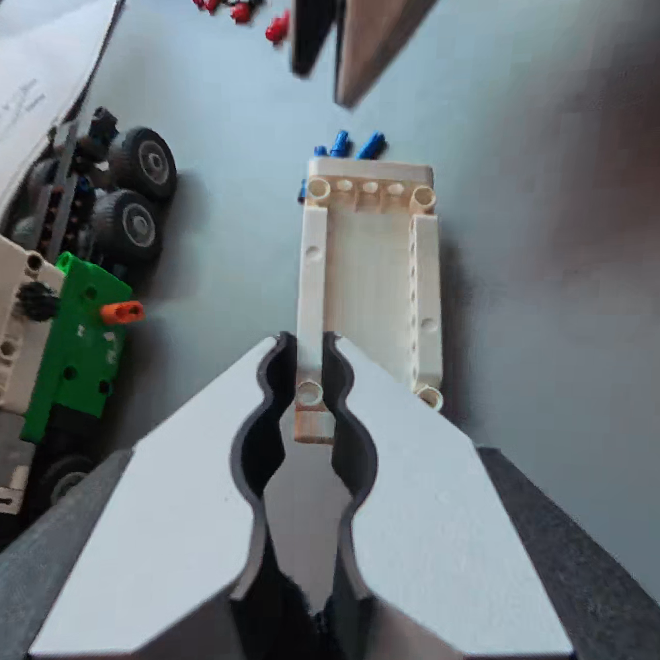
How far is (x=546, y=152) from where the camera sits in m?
0.179

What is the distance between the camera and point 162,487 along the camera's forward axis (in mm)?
84

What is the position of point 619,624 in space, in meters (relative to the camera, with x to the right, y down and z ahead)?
(0.036, 0.037, 0.064)

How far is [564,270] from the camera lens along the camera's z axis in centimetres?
16.0

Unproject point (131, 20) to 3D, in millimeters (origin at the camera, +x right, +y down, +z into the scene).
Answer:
(-119, -179, 346)

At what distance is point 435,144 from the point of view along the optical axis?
200 millimetres

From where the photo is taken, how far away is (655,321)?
14.3 centimetres

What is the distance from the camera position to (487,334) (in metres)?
0.162

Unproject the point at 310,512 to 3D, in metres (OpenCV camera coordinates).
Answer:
(-0.006, 0.059, 0.163)

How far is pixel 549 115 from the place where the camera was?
184mm

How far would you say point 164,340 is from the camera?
0.225m

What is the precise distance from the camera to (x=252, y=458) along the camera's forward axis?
0.096 metres
